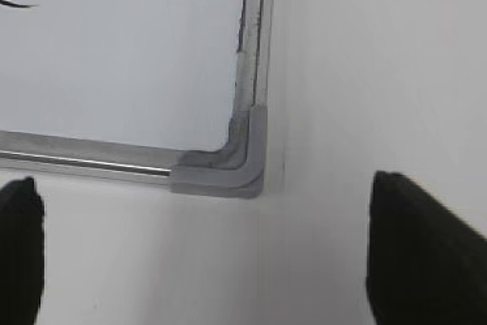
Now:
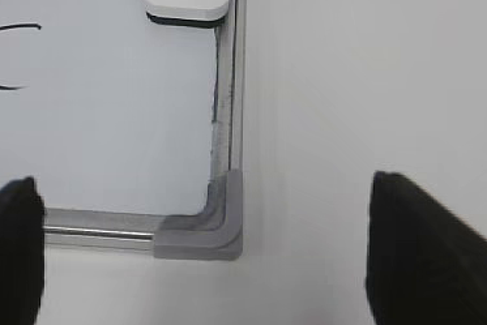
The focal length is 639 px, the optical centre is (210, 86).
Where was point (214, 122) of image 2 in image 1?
[239, 51]
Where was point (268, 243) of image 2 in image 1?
[291, 183]
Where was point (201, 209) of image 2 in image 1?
[222, 145]
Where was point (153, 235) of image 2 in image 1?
[170, 171]
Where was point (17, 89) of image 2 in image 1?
[30, 7]
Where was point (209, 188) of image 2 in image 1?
[231, 123]
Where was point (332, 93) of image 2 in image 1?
[368, 23]
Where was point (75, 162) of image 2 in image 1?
[90, 89]
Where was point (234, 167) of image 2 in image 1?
[258, 102]
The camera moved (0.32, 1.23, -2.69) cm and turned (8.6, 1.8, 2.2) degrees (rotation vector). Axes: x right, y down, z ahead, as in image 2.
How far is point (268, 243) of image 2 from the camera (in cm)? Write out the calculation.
Same point in image 1: (291, 183)
Lens distortion: small
With the camera's turn undone = (291, 183) rotated by (-8.6, -1.8, -2.2) degrees = (279, 281)
Disparity in y = 281 - 243 = 38 px
Pixels from centre = 281 - 86 = 195 px
Depth = (focal length * move down - pixels from centre * move ahead) / disparity = (639 * 1.23 - 195 * (-2.69)) / 38 = (785.97 - (-524.55)) / 38 = 1310.52 / 38 = 34.5 cm
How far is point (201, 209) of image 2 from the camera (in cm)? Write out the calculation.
Same point in image 1: (222, 145)
Lens distortion: small
With the camera's turn undone = (222, 145) rotated by (-8.6, -1.8, -2.2) degrees = (206, 244)
Disparity in y = 244 - 209 = 35 px
Pixels from centre = 244 - 86 = 158 px
Depth = (focal length * move down - pixels from centre * move ahead) / disparity = (639 * 1.23 - 158 * (-2.69)) / 35 = (785.97 - (-425.02)) / 35 = 1210.99 / 35 = 34.6 cm
